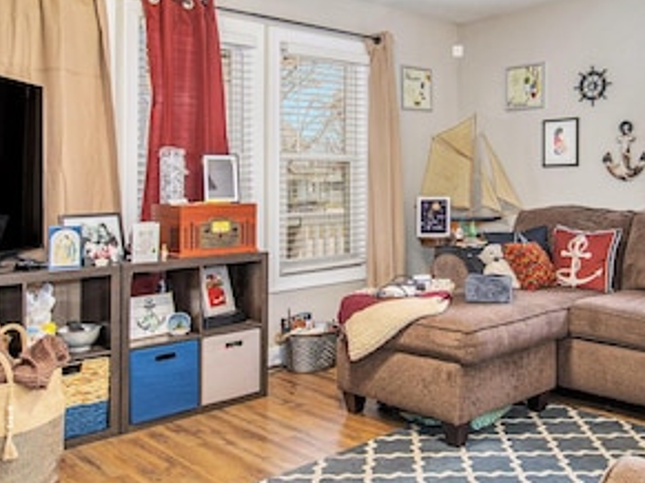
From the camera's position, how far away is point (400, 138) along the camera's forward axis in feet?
15.5

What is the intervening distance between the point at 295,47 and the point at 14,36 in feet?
5.43

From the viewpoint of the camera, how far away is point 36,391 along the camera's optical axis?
2.59 meters

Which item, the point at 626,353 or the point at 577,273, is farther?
the point at 577,273

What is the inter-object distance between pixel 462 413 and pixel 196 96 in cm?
217

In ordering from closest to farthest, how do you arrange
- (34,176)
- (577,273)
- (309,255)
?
1. (34,176)
2. (577,273)
3. (309,255)

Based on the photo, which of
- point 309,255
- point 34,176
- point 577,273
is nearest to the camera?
point 34,176

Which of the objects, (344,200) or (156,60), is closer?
(156,60)

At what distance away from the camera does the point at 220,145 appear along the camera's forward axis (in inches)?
150

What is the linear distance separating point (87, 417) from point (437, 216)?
254cm

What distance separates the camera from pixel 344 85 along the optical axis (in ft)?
14.9

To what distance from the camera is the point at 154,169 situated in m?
3.62

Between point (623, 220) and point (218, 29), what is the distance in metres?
2.61

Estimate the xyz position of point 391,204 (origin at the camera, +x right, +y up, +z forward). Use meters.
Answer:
(0.48, 0.26, 4.63)

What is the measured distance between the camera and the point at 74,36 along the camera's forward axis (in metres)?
3.35

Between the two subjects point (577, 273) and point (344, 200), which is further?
point (344, 200)

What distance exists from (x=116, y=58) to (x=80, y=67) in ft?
0.81

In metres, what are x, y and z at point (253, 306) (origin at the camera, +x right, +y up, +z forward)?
(-0.35, -0.34, 3.74)

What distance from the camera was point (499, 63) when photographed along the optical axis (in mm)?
4916

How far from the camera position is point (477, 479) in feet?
8.59

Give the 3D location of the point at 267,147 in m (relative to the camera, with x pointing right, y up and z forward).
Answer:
(-0.32, 0.58, 4.16)

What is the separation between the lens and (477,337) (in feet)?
9.40

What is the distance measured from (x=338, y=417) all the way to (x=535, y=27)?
120 inches
